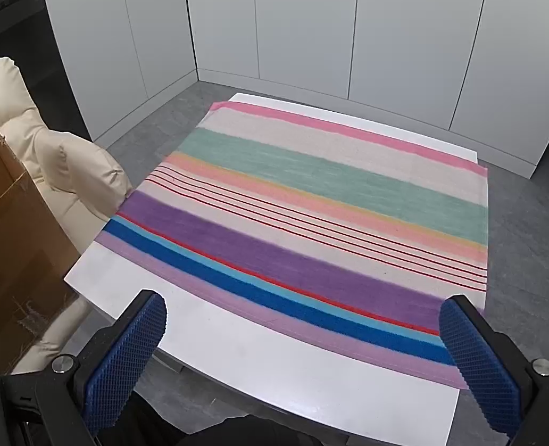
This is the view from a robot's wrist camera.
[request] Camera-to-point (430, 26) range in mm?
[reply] 942 millimeters
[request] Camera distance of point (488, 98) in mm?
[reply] 1006 millimeters
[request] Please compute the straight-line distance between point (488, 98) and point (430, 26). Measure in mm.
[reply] 362 millimeters
